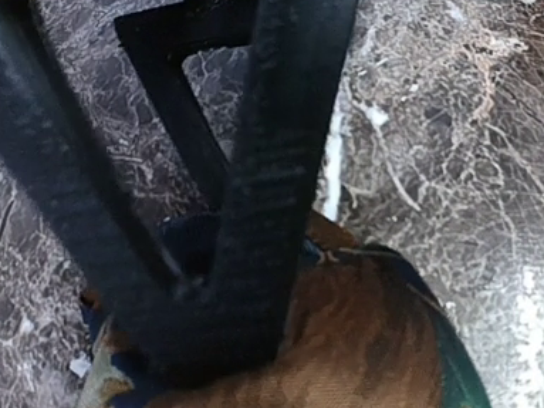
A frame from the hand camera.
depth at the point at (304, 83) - 48 mm
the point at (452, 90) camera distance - 159 mm
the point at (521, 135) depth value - 146 mm
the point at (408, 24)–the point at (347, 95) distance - 45 mm
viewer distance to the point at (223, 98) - 173 mm
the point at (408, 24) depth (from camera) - 179 mm
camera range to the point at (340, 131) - 158 mm
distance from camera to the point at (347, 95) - 165 mm
